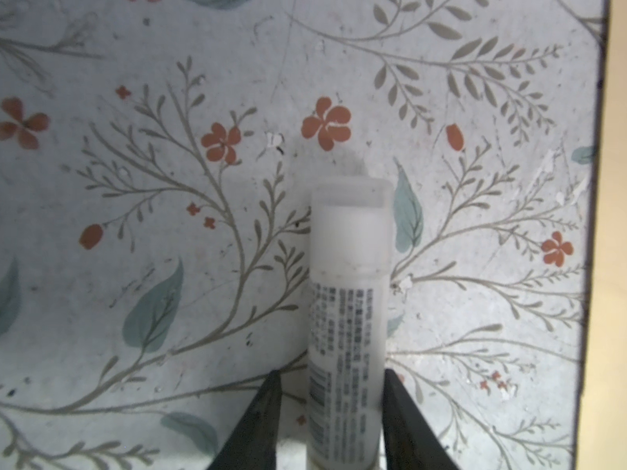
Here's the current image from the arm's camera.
Depth reading at the glue stick @ 347,310?
A. 7.5 cm B. 15.0 cm
A. 7.5 cm
If I'm looking through this camera, how far away is point 138,171?
A. 2.4 cm B. 9.0 cm C. 4.7 cm D. 1.3 cm
B. 9.0 cm
What is the true 3D distance from point 528,24 to the glue stick @ 347,310?
A. 21.2 cm B. 3.9 cm C. 6.8 cm D. 12.0 cm
D. 12.0 cm
Between point 138,171 and point 580,305, how far is it?
A. 11.6 cm B. 7.6 cm C. 17.8 cm D. 4.9 cm
C. 17.8 cm
Check whether the distance from the camera to point 267,156 is below 7 cm.
A. Yes B. No
B. No
